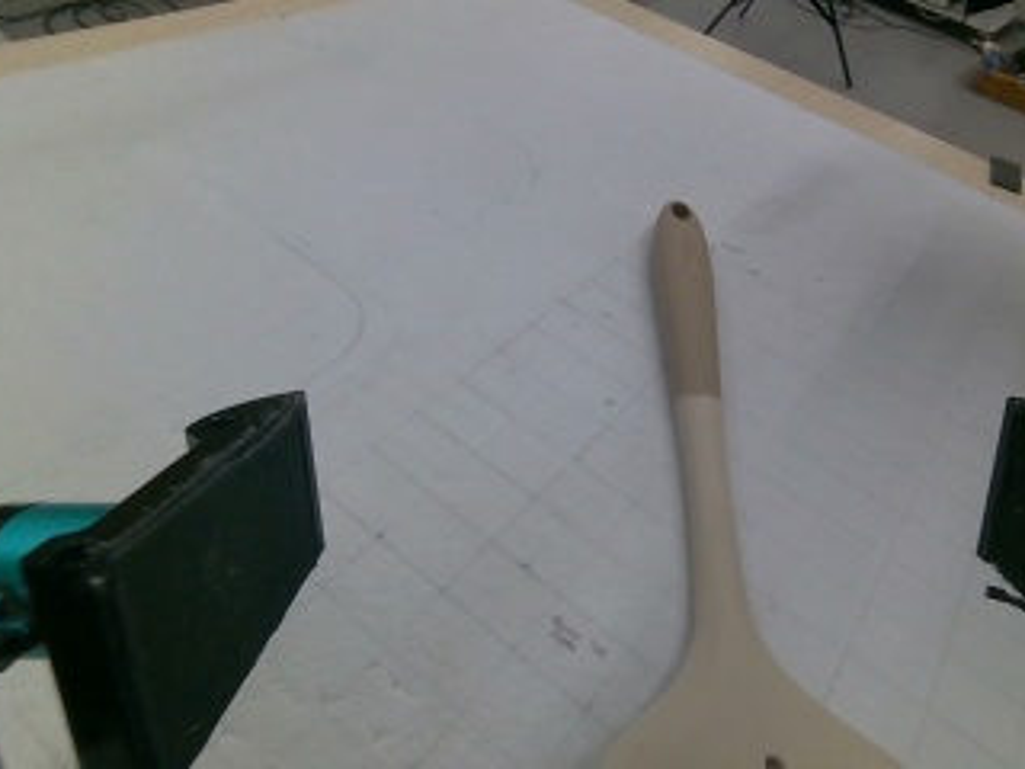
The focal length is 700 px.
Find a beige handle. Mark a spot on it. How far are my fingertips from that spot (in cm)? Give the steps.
Where the fingertips would meet: at (639, 430), depth: about 11.4 cm
Beige handle: at (680, 264), depth: about 27.8 cm
Forward = object depth - fingertip depth = 27.8 - 11.4 = 16.4 cm
Right of the fingertips: about 3.1 cm
Down from the fingertips: about -5.5 cm
Straight-line distance = sqrt(forward^2 + right^2 + down^2) = sqrt(16.4^2 + 3.1^2 + (-5.5)^2) = 17.6 cm
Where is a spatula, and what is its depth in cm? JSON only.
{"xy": [731, 719], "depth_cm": 17.5}
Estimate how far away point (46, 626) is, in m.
0.05
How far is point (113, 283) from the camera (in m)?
0.23
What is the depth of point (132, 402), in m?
0.20
